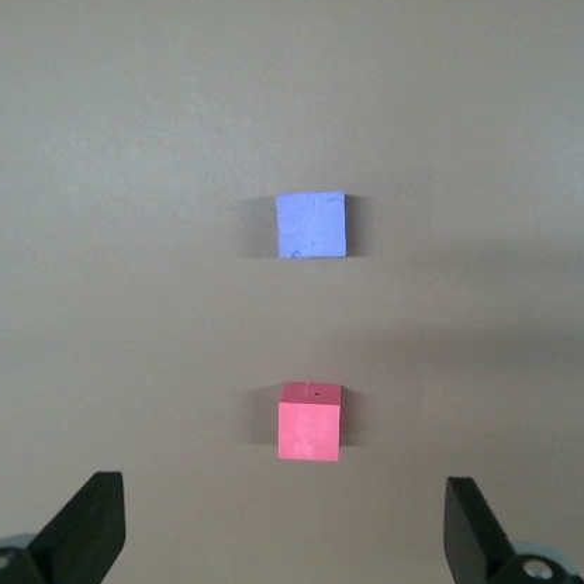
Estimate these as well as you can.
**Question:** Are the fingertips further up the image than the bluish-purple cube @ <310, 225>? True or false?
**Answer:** false

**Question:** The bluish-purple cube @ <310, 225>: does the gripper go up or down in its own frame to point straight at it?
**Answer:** up

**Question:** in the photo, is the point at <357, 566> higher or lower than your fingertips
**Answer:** lower

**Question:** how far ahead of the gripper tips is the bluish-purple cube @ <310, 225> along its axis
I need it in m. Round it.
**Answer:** 0.34 m

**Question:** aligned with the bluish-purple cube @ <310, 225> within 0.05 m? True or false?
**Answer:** false

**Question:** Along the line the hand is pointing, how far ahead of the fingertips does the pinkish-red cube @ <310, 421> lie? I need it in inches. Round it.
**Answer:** 14 in

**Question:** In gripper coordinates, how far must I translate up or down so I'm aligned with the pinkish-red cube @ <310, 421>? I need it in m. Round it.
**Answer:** down 0.09 m

